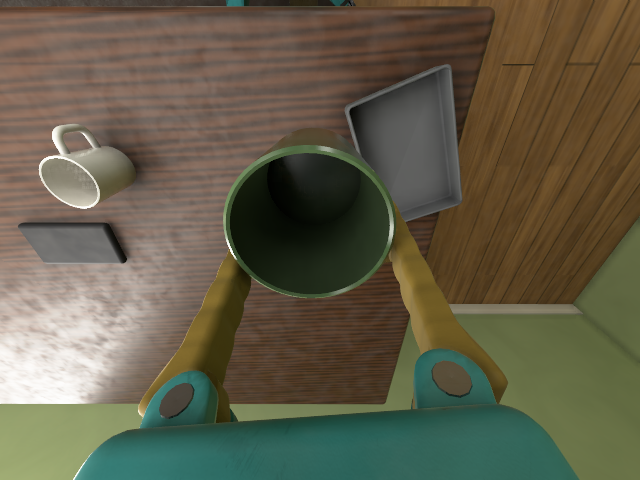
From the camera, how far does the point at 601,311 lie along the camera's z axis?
5.431 feet

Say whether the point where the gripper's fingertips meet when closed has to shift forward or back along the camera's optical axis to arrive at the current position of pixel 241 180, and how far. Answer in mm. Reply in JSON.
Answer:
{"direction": "back", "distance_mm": 75}

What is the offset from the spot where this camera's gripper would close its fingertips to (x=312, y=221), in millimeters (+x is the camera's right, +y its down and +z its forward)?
(-5, -5, 27)

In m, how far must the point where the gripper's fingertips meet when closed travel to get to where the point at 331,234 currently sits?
0.01

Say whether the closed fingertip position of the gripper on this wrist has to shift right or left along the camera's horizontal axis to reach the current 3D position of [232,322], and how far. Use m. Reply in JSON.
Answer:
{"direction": "left", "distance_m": 0.040}

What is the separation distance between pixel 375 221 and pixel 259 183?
0.264 feet

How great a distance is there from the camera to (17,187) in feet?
1.51

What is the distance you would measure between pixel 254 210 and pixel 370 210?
0.241 ft

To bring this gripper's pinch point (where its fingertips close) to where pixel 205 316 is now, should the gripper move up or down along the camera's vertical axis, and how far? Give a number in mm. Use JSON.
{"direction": "down", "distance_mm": 42}

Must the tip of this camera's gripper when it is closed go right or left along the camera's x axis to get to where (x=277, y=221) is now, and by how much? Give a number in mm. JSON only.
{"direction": "left", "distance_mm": 31}

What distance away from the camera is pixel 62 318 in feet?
2.13

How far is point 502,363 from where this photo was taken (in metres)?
1.46

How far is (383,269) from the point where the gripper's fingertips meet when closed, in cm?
41.9

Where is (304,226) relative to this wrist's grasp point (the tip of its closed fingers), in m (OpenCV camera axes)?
(-0.012, -0.001, 0.024)

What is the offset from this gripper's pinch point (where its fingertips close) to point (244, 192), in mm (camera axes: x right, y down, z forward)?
(-38, -14, -51)

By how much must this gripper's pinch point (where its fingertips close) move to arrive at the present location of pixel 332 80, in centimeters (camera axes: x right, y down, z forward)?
(2.0, -23.3, 19.3)

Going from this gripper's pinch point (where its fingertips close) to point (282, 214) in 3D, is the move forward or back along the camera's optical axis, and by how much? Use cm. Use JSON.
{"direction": "forward", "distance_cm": 2.0}

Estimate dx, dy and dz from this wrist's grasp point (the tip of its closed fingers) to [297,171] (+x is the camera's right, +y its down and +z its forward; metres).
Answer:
(-0.016, -0.041, 0.006)

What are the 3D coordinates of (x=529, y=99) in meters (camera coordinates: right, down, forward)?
(0.990, -0.664, 1.141)

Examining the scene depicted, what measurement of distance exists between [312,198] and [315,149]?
9.8 cm
